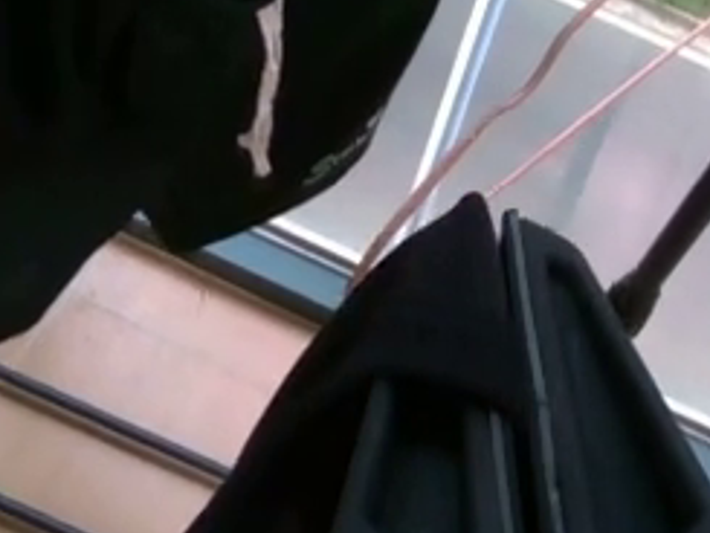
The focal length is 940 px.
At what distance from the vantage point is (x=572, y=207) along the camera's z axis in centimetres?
125.0

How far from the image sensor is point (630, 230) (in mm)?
1233

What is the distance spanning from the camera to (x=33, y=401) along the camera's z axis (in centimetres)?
136.6

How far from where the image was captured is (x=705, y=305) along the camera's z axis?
1272 mm

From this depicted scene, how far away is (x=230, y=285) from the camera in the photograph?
1.523 m

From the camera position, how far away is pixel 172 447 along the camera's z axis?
1.349 meters

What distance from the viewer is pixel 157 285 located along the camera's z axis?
1.500 m

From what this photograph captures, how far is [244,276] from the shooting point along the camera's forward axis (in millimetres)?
1506

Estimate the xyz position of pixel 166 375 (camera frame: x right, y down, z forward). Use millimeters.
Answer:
(-274, 161, 1415)

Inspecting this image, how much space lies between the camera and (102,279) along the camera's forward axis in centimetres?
148.2
